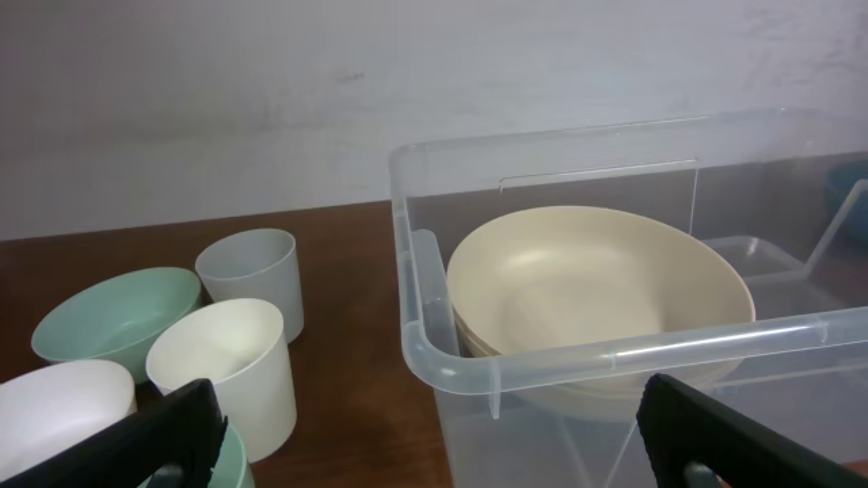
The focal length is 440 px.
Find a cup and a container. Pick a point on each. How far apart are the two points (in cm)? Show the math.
Cup: at (233, 258), depth ≈ 36.6 cm
Container: at (715, 174), depth ≈ 41.9 cm
Difference across the image ≈ 44.4 cm
Depth difference = 41.9 - 36.6 = 5.3 cm
Straight-line distance = √(difference across the image² + depth difference²) = √(44.4² + 5.3²) = 44.7 cm
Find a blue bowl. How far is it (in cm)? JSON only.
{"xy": [836, 189], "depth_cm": 37.0}
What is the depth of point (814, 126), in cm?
38.3
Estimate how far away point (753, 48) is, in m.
0.574
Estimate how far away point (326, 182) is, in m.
0.600
